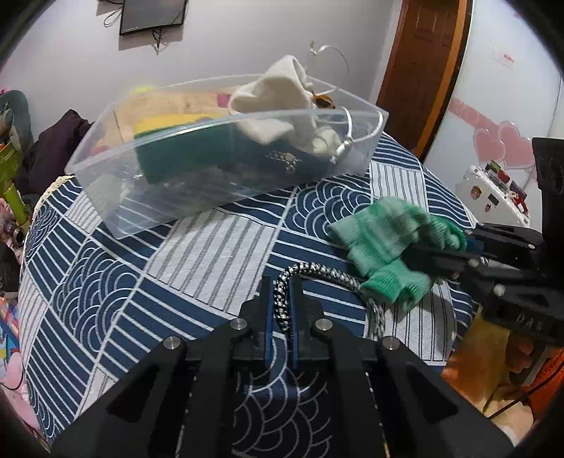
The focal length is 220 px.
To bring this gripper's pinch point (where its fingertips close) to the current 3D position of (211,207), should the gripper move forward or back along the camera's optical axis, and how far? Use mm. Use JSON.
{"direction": "forward", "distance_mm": 31}

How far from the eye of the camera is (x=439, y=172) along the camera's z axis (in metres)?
1.020

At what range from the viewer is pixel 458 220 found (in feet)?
0.631

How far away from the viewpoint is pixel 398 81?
1.552m

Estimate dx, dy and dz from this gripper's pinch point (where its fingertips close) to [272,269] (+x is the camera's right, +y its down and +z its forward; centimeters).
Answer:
(-0.6, -0.8, 0.6)

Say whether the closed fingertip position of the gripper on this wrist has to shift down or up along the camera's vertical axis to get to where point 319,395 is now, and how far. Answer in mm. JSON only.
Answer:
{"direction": "down", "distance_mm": 54}

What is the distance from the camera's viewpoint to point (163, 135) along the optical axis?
0.099 metres

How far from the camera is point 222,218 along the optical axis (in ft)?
0.521

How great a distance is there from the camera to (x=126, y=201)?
0.379ft

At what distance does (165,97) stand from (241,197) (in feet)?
0.544

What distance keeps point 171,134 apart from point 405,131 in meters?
2.236

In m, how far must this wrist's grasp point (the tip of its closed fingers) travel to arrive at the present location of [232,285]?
0.030

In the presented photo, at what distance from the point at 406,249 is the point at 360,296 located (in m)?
0.042

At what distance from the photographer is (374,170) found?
0.761 ft

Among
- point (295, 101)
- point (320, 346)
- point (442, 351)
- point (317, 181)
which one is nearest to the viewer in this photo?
point (320, 346)

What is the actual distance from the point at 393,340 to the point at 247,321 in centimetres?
5.8

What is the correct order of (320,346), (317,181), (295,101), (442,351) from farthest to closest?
1. (317,181)
2. (295,101)
3. (442,351)
4. (320,346)

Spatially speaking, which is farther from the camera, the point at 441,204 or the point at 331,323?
the point at 441,204

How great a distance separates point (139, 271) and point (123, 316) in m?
0.034

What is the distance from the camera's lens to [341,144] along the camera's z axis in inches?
6.70

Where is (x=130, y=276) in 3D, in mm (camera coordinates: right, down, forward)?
(-104, 33, 118)

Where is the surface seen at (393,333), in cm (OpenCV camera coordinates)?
(7.0, 6.6, 11.1)

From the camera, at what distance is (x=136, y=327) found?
0.098 metres

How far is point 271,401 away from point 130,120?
0.972ft

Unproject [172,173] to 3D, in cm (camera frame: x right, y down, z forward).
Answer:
(-7.0, -3.4, 12.1)

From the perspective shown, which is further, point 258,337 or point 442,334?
point 442,334

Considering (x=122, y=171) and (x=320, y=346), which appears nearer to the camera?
(x=320, y=346)
